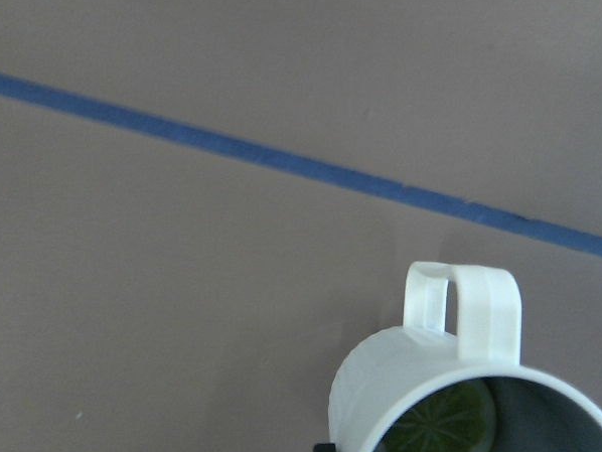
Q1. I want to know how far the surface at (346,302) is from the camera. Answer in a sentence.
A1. The z-distance from the camera to the surface at (346,302) is 9.6 in.

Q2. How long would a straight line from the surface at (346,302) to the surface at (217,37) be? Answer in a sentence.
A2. Between the surface at (346,302) and the surface at (217,37), the distance is 6.1 in.

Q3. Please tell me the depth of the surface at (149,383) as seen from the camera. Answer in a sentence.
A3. The distance between the lens and the surface at (149,383) is 9.3 in.

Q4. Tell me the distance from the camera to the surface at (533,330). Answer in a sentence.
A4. The camera sees the surface at (533,330) at a depth of 9.6 in.

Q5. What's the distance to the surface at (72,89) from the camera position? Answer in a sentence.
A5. From the lens, the surface at (72,89) is about 9.6 in away.

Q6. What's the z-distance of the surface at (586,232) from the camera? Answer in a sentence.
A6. The scene depth at the surface at (586,232) is 9.8 in.

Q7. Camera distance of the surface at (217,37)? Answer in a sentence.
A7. The distance between the lens and the surface at (217,37) is 9.8 in.

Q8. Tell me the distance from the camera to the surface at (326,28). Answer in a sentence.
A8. The estimated depth of the surface at (326,28) from the camera is 9.8 in.

